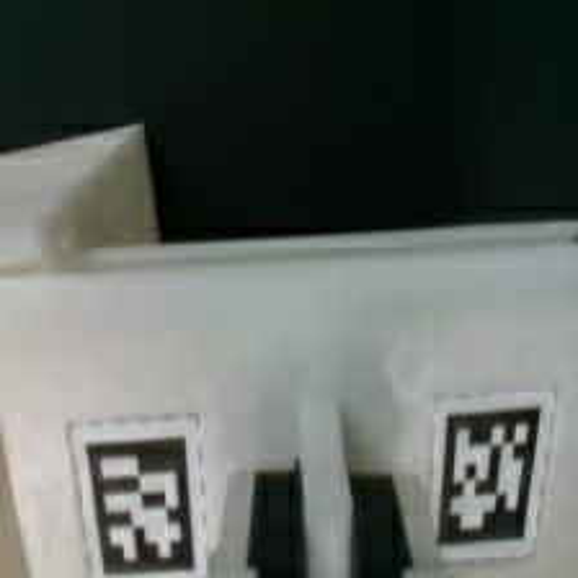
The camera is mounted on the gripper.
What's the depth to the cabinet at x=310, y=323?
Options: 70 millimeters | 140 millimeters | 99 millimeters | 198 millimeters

99 millimeters

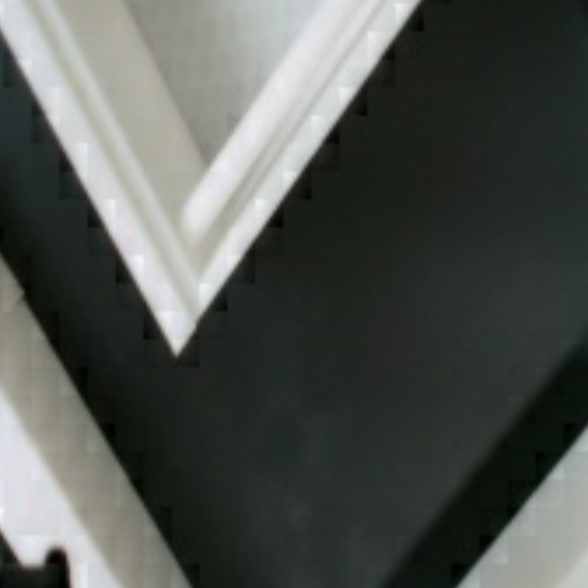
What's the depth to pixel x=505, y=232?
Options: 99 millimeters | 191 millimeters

191 millimeters

